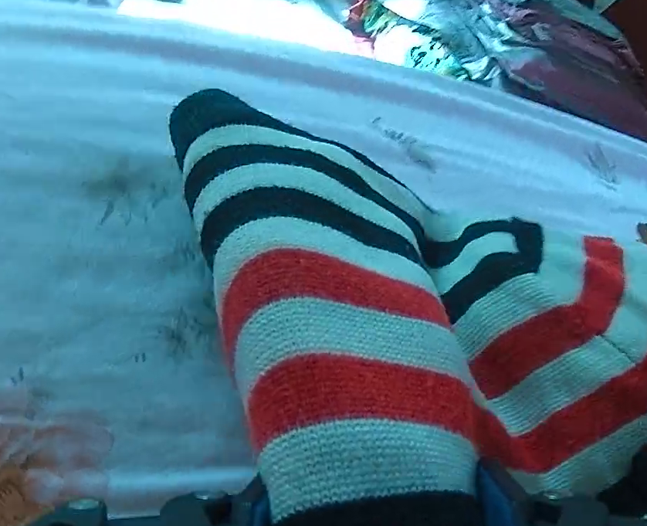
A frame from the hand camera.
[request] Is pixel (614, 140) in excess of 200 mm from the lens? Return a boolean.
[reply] true
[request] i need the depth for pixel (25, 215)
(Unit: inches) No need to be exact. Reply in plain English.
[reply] Pixel (25, 215) has a depth from the camera of 10 in.
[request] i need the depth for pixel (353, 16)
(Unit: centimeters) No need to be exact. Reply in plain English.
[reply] In this image, the depth of pixel (353, 16) is roughly 139 cm.
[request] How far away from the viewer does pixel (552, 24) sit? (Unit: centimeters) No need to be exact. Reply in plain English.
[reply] The camera is separated from pixel (552, 24) by 99 cm.
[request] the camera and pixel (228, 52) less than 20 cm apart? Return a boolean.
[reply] false
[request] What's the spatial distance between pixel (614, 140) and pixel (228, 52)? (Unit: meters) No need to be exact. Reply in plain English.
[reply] Measured in 3D, the distance from pixel (614, 140) to pixel (228, 52) is 0.42 m.
